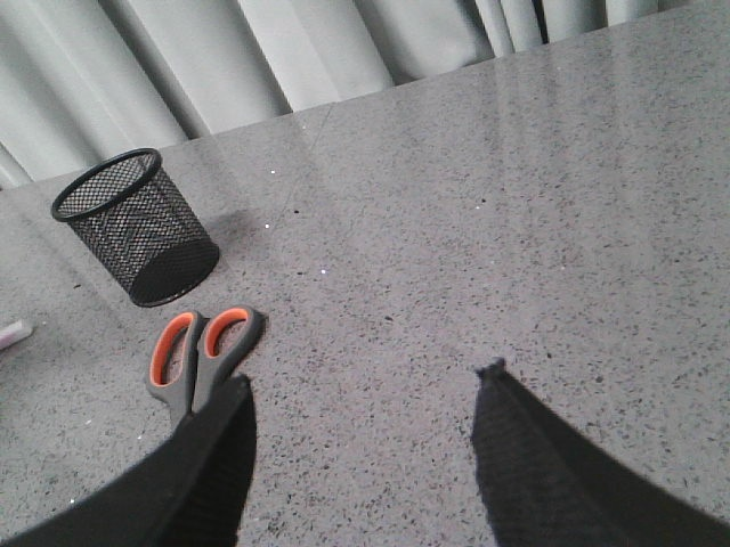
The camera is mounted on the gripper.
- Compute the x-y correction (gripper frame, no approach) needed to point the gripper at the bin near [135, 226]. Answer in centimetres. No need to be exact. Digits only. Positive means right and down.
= (-17, 5)
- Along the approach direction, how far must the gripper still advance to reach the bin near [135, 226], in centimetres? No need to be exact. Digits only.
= 31
